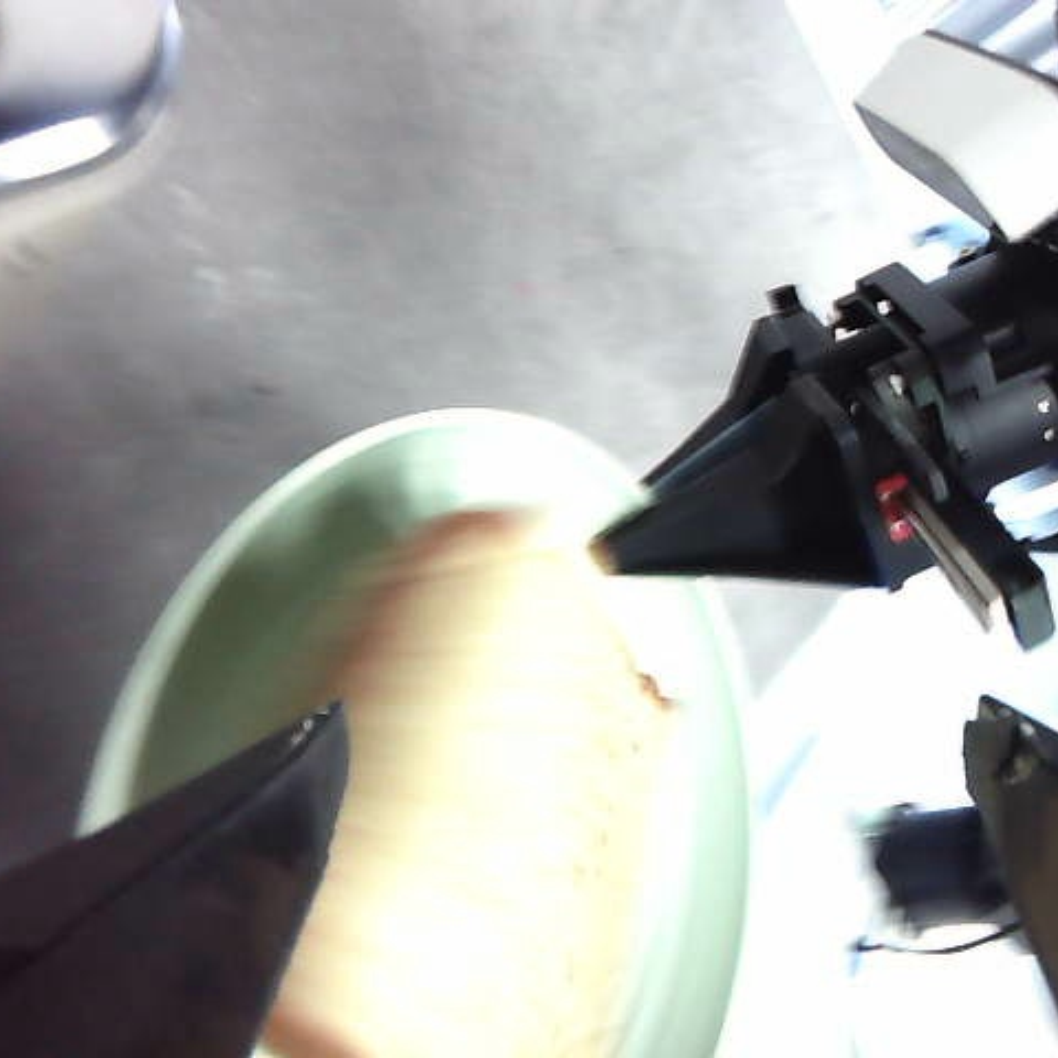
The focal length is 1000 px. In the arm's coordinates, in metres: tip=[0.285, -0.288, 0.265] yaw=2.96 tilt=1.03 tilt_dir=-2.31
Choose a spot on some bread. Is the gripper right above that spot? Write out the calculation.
Bread: pixel (474, 913)
Where the gripper would land: (109, 901)
Gap right in the image ≈ 0.041 m
Gap up in the image ≈ -0.012 m
Image right, in the arm's axes = (cos(yaw), sin(yaw)) = (cos(2.96), sin(2.96)) = (-0.984, 0.181)
Image up, in the arm's axes = (-sin(yaw), cos(yaw)) = (-0.181, -0.984)
Move = gap right × image right + gap up × image up = 0.041 × (-0.984, 0.181) + (-0.012) × (-0.181, -0.984) = (-0.038, 0.019) m
Target = tip + move = (0.285, -0.288) + (-0.038, 0.019) = (0.247, -0.269) m
Length of the move = √((-0.038)² + 0.019²) = 0.042 m
Lined up (within 0.02 m)? 0.042 ≥ 0.02, so no
